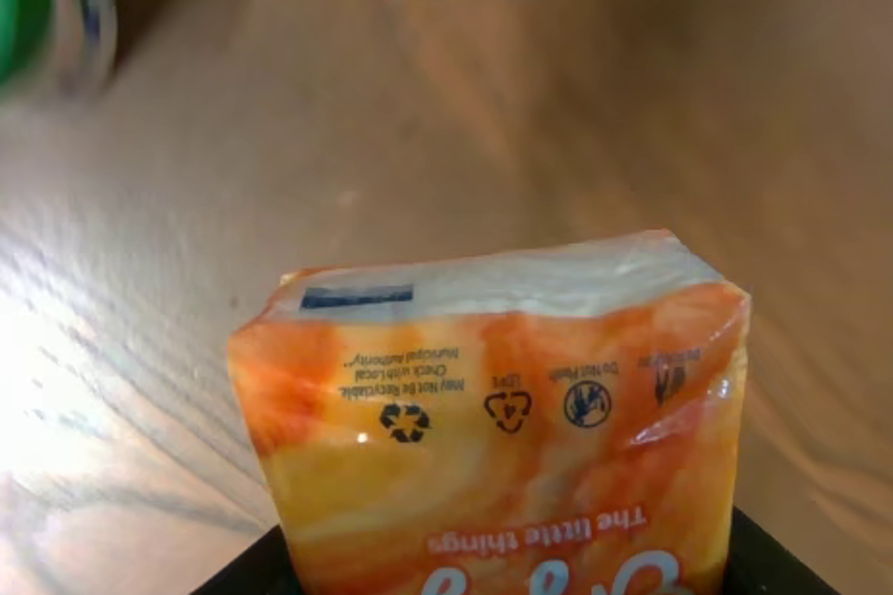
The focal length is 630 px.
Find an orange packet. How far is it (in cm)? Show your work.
Position in the image: (507, 449)
Edge pixels: (250, 435), (737, 435)
Apparent span = 737 − 250 = 487 px
Real span ≈ 5.1 cm
Depth = focal length × real span ÷ apparent span = 630 × 5.1 ÷ 487 = 6.6 cm
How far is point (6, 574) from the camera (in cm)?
23.9
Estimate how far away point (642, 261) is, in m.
0.08
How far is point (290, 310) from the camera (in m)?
0.07
